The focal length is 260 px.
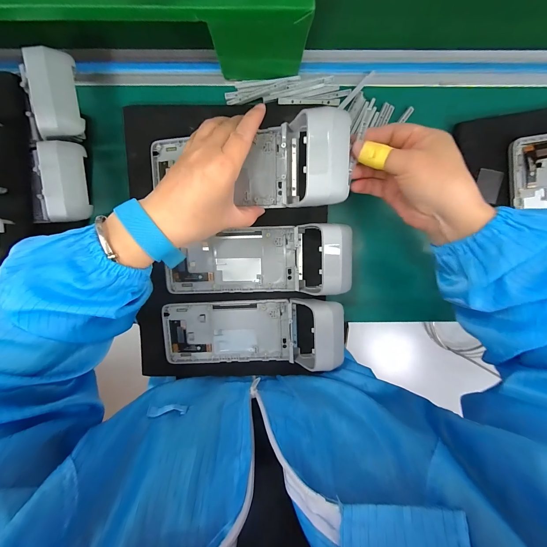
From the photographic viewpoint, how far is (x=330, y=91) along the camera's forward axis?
1.021 feet

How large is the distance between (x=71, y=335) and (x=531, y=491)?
329 millimetres

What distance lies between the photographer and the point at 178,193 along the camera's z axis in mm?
210

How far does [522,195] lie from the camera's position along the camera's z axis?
0.32 meters

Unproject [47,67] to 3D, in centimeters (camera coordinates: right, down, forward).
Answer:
(-22.3, -20.3, 25.5)

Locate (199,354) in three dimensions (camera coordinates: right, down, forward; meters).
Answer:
(-0.097, 0.106, 0.342)

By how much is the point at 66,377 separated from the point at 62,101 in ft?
0.89

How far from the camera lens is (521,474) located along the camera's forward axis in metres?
0.16

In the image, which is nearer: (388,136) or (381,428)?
(381,428)

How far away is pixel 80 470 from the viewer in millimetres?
173

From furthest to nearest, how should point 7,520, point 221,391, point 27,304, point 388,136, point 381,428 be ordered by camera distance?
point 221,391, point 388,136, point 381,428, point 27,304, point 7,520

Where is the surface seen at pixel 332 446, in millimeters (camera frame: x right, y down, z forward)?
(46, 135, 202)

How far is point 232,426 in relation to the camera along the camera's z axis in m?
0.24

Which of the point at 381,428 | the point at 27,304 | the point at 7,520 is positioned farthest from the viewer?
the point at 381,428

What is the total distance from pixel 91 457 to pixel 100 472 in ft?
0.04

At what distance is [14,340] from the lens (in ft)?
0.61

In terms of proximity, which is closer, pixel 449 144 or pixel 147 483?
pixel 147 483

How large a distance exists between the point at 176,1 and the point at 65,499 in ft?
1.22

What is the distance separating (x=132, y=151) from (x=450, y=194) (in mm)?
347

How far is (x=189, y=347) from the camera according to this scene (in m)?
0.34

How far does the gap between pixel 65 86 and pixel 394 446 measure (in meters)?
0.45

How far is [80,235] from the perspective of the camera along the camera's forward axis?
0.676 ft
